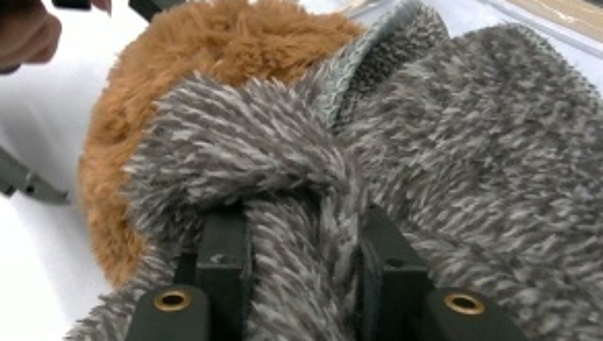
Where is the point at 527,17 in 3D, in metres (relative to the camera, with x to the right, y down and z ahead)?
(0.179, -0.122, 0.389)

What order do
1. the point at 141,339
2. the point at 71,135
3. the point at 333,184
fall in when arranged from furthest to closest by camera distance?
the point at 71,135
the point at 333,184
the point at 141,339

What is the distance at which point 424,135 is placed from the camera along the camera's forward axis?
121 millimetres

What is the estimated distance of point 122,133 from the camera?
166mm

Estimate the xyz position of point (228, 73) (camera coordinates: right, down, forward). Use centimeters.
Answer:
(-2.8, -3.7, 17.0)

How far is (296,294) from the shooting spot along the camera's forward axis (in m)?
0.08

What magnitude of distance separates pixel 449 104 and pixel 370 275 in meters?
0.07

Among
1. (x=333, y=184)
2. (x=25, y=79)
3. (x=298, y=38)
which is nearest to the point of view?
(x=333, y=184)

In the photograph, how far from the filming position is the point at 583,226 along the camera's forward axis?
9.9cm

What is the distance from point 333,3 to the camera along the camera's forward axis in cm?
40.0

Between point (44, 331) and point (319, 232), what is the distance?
0.575ft

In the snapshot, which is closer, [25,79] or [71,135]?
[71,135]

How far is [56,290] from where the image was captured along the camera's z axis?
0.684 feet

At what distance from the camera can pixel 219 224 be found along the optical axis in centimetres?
8.5

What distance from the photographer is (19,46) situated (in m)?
0.21

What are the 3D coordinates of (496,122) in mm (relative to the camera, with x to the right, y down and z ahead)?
(48, -12, 119)

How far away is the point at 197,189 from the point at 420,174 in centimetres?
5.6

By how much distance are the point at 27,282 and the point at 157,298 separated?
7.43 inches

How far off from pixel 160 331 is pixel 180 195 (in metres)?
0.04

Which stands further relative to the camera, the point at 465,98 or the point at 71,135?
the point at 71,135

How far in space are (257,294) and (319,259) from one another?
1.4cm

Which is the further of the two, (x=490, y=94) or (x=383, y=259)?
(x=490, y=94)

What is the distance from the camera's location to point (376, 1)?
1.324ft
